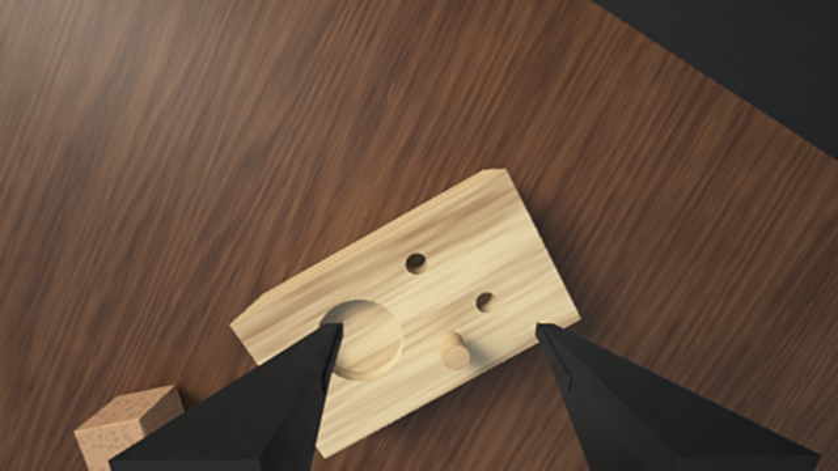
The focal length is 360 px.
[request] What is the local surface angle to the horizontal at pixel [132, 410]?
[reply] 90°
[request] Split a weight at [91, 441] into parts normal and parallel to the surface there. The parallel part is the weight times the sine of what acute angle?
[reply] 0°
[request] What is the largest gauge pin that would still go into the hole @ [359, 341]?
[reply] 4.5 cm
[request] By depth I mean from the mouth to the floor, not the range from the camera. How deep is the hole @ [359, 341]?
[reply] 0.9 cm
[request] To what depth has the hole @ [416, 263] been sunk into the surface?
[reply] 1.4 cm
